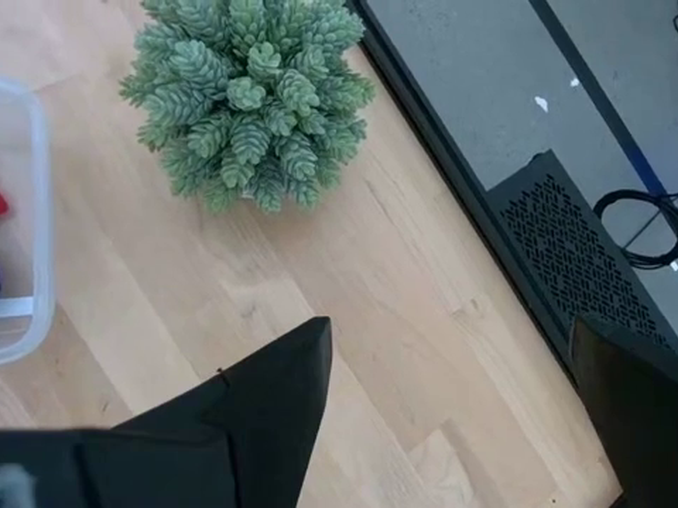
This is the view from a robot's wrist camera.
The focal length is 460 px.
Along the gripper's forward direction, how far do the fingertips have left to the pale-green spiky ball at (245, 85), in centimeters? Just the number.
16.0
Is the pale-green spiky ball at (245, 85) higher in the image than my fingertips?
yes
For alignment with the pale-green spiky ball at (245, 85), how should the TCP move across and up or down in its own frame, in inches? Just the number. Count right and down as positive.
(-3.8, -2.2)
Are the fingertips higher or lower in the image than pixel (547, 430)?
higher
